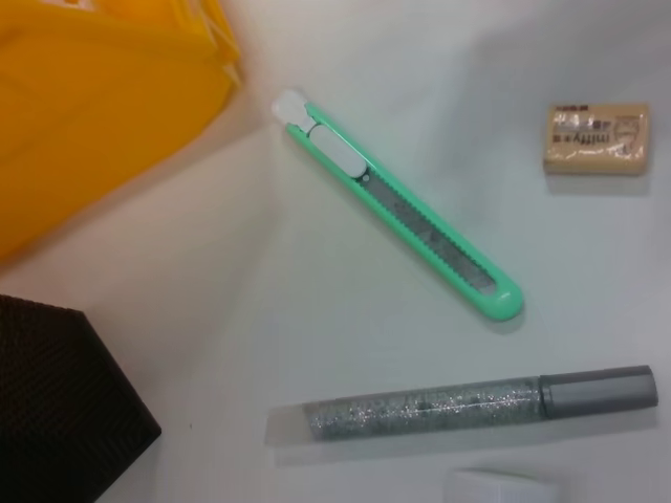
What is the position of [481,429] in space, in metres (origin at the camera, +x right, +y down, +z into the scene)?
(0.052, 0.059, 0.217)

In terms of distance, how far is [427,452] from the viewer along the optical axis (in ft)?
0.728

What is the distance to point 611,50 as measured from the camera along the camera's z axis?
0.768ft

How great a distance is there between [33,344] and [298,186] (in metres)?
0.118

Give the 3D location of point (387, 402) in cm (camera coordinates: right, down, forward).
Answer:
(2.0, 5.1, 21.9)

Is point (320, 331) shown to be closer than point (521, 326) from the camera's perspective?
No

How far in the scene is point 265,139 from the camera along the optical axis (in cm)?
27.8

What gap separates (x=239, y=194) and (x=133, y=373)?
8.9 cm

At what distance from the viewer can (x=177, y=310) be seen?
0.895 feet

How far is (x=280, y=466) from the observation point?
24.0 cm

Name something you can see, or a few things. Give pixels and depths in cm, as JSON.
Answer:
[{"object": "art knife", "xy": [403, 231], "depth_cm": 23.6}, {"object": "trash can", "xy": [95, 95], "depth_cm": 23.5}]

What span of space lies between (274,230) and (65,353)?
9.5 centimetres

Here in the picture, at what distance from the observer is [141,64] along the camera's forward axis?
23.0 centimetres

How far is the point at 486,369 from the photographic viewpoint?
22.2 cm

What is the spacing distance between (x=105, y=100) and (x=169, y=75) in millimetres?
25

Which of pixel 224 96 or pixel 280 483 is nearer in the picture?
pixel 280 483

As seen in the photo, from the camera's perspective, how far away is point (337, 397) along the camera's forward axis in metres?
0.238

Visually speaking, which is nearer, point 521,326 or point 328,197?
point 521,326
